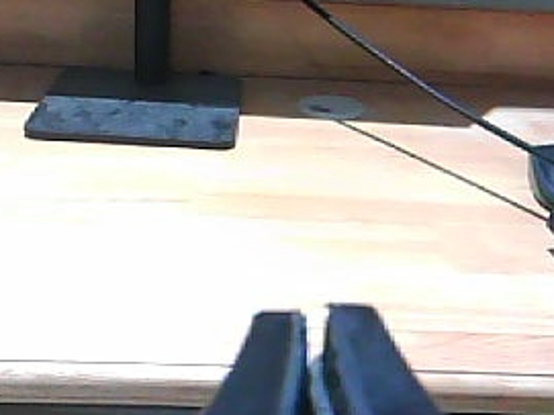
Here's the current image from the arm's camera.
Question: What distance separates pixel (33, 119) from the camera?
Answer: Estimated at 35 in.

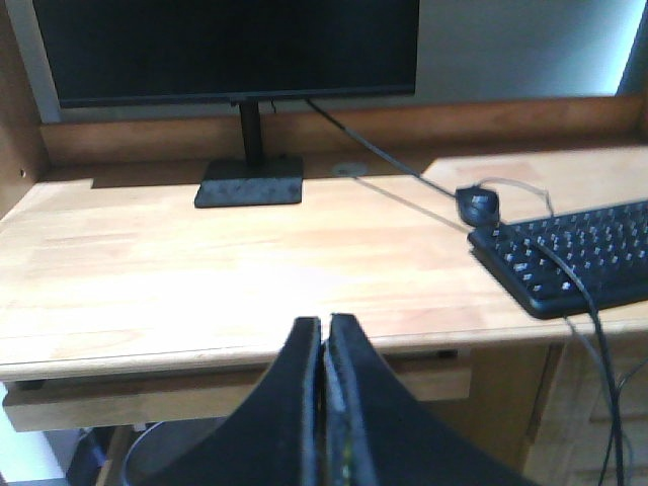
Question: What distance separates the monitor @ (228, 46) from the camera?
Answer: Estimated at 29 in.

